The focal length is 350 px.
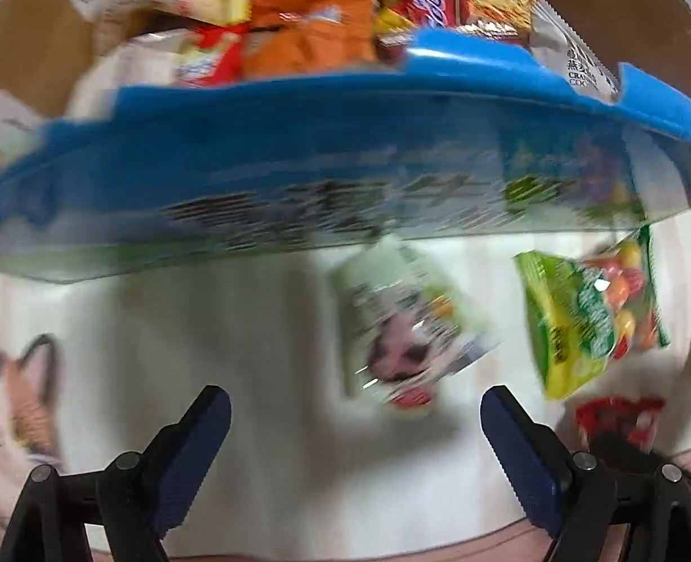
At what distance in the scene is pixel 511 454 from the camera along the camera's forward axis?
0.083 meters

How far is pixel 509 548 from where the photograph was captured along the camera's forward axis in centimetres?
14.2

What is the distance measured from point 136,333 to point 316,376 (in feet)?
0.282

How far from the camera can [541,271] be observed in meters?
0.152

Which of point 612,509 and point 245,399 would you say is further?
point 245,399

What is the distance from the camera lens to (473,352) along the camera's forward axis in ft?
0.438

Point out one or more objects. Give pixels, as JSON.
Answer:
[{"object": "big blue carton", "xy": [295, 174]}]

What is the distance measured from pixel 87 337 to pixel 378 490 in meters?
0.159

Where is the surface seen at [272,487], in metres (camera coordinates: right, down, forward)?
(-0.035, 0.098, 0.142)

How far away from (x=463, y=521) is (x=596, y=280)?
14.2 cm

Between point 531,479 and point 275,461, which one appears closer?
point 531,479

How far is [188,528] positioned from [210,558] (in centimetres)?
2.2

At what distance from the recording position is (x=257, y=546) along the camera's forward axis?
0.139 meters

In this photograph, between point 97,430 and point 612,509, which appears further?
point 97,430

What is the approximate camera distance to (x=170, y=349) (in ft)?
0.461

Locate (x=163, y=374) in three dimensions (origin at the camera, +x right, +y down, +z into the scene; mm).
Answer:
(-83, 41, 139)

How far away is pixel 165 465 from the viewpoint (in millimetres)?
69

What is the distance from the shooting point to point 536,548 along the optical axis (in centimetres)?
14.1
